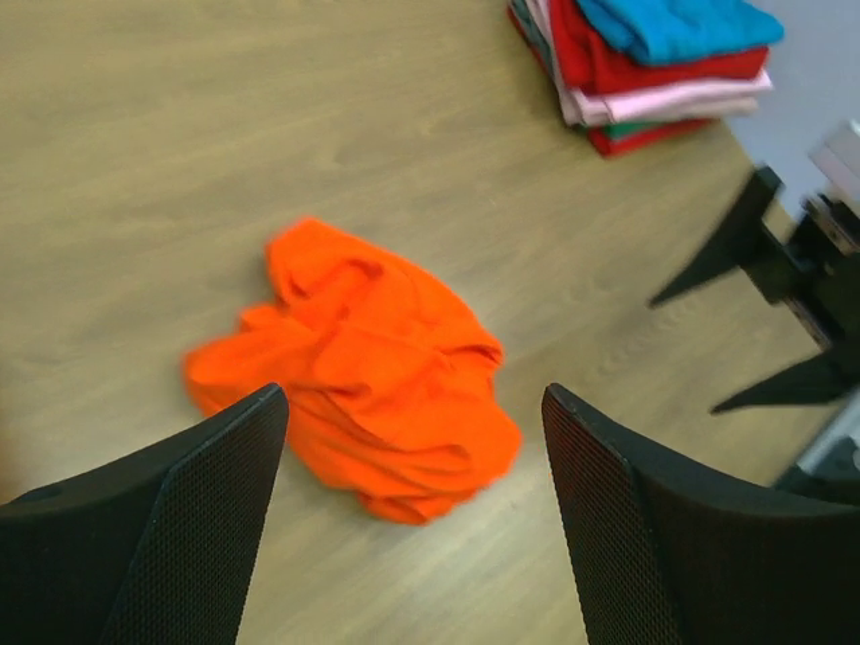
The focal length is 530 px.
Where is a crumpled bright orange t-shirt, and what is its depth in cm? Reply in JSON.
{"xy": [363, 363], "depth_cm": 30.3}
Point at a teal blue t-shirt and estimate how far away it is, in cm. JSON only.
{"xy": [672, 24], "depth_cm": 50.5}
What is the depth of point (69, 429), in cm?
32.3
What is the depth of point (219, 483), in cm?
10.4
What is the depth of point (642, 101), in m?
0.54
